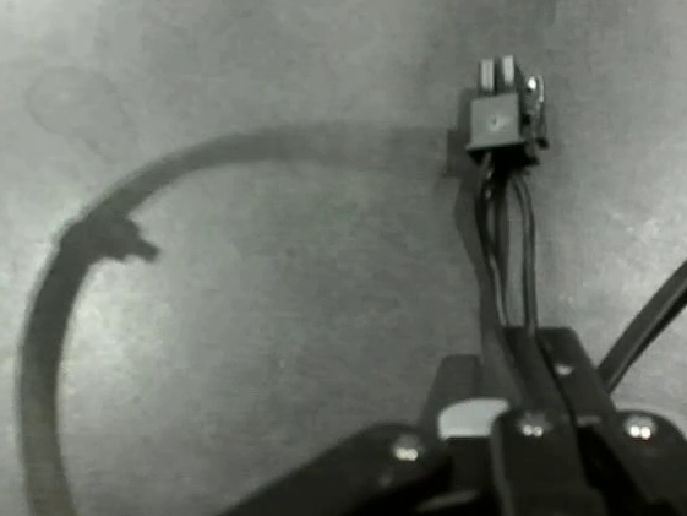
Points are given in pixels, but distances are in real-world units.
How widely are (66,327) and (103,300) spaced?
1.0 cm

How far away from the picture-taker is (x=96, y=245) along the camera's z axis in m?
0.204

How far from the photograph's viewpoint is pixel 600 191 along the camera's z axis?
0.196m

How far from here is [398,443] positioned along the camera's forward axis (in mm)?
118

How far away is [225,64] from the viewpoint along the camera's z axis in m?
0.209

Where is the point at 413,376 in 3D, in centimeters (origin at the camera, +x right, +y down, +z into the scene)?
(1.5, 2.6, 19.3)

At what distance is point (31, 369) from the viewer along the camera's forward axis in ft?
0.658

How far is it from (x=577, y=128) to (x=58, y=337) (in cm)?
12.4

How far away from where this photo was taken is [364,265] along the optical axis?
19.8cm

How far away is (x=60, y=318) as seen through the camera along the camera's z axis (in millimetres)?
202

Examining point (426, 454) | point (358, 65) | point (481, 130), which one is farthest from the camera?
point (358, 65)

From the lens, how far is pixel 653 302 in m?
0.191

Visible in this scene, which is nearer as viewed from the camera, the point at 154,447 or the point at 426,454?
the point at 426,454

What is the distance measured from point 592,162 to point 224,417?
98mm

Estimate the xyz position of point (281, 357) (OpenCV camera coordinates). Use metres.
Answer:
(-0.014, 0.022, 0.196)

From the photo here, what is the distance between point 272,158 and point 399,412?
64 millimetres

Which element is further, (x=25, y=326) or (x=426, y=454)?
(x=25, y=326)
